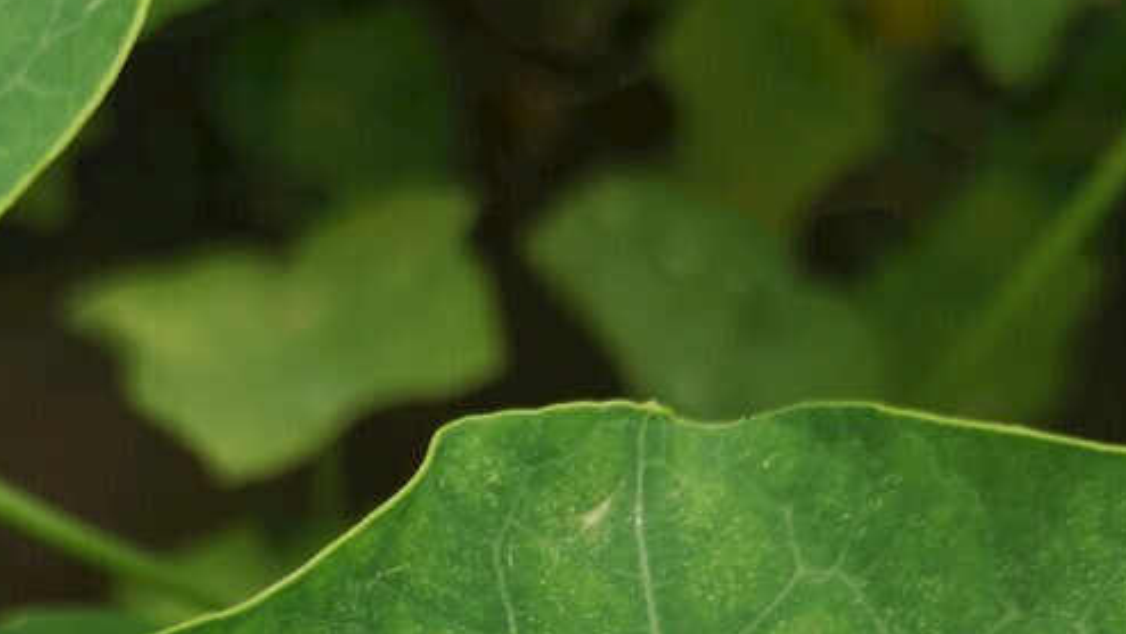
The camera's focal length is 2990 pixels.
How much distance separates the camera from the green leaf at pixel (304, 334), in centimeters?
Somewhere near 17.8cm.
